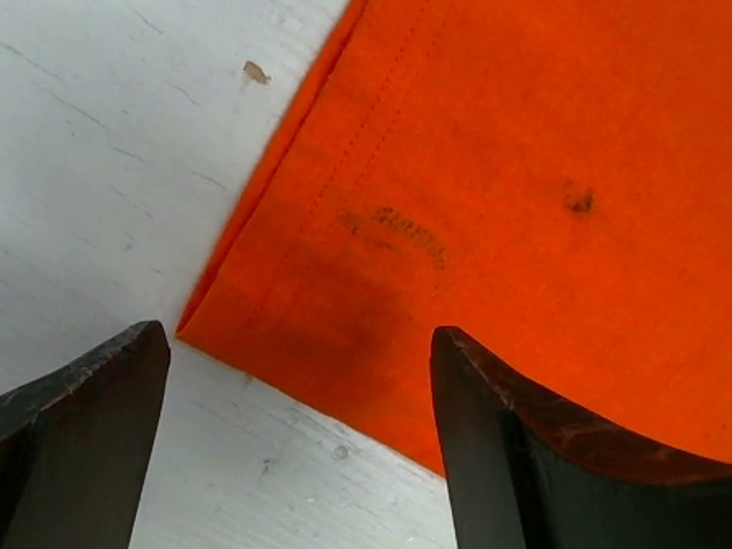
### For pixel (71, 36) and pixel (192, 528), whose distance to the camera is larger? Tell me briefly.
I'd go with pixel (192, 528).

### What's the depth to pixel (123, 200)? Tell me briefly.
About 6.2 inches.

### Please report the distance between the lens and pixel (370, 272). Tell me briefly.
Close to 6.7 inches.

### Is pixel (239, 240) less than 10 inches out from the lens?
Yes

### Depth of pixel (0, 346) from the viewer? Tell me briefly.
The depth is 6.3 inches.

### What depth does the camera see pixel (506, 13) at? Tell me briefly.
Its depth is about 6.4 inches.

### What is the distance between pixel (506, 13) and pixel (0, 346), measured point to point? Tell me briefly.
~6.1 inches

